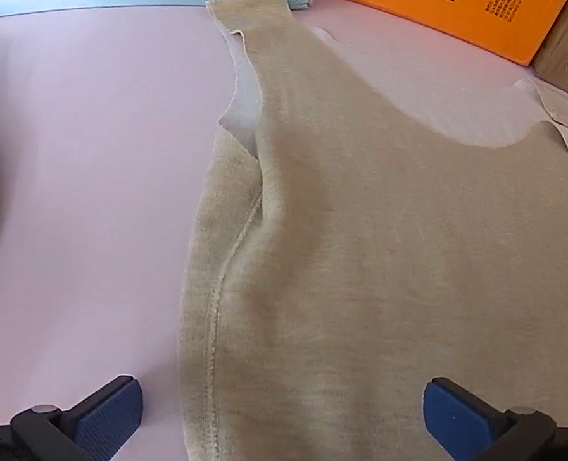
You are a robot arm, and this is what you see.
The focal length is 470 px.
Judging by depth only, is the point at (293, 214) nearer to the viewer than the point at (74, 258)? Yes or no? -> no
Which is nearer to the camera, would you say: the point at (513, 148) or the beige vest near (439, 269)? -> the beige vest near (439, 269)
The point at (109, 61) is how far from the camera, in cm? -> 25.0 cm
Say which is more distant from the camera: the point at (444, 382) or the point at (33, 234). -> the point at (33, 234)
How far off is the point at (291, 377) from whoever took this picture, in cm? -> 15.7 cm
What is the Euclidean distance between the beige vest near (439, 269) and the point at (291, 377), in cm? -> 8.7 cm
